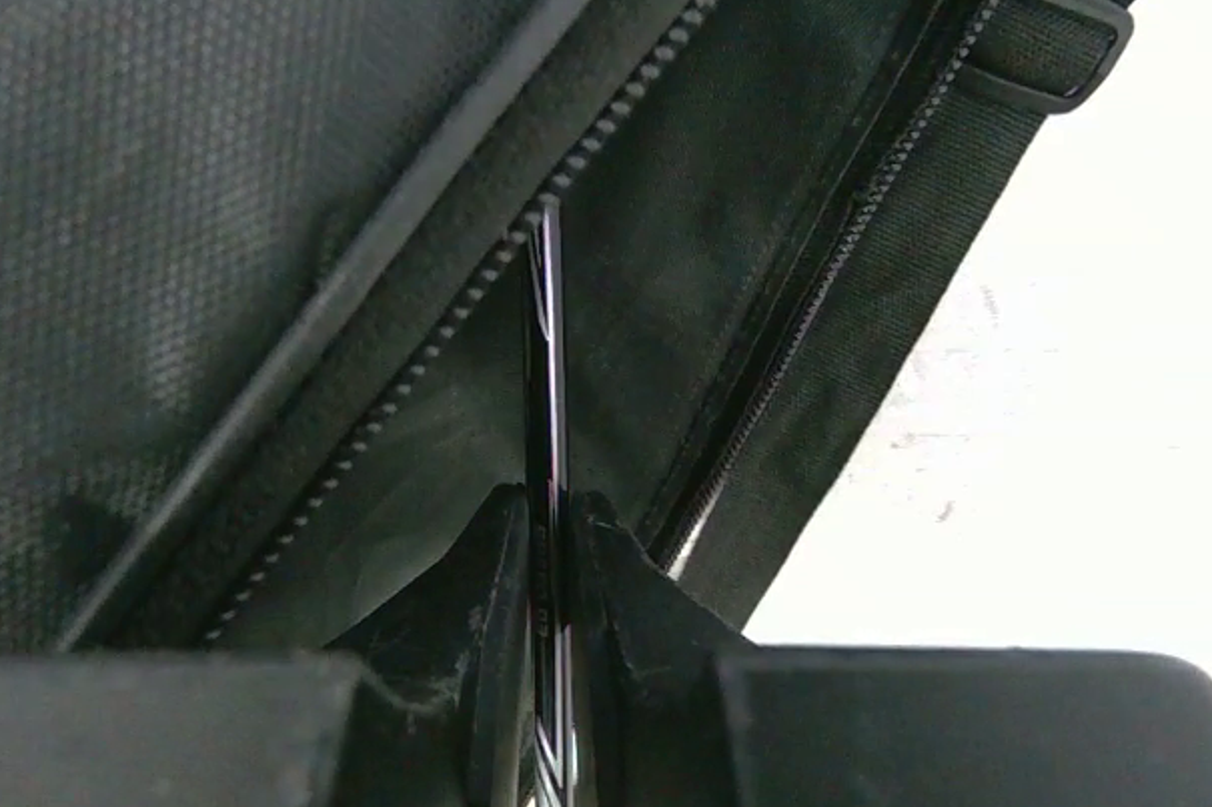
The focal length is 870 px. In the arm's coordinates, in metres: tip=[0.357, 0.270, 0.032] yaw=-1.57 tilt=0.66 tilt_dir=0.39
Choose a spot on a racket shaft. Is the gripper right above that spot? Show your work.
Racket shaft: pixel (547, 325)
Where the gripper would land: (587, 459)
Error right in the picture ≈ 0.004 m
Error up in the picture ≈ 0.034 m
Picture right, in the arm's axes = (cos(yaw), sin(yaw)) = (cos(-1.57), sin(-1.57)) = (0.001, -1.000)
Picture up, in the arm's axes = (-sin(yaw), cos(yaw)) = (1.000, 0.001)
Move = error right × picture right + error up × picture up = 0.004 × (0.001, -1.000) + 0.034 × (1.000, 0.001) = (0.034, -0.004) m
Goal = tip + move = (0.357, 0.270) + (0.034, -0.004) = (0.391, 0.266) m
Length of the move = √(0.034² + (-0.004)²) = 0.034 m
Lined up (within 0.02 m)? 0.034 ≥ 0.02, so no
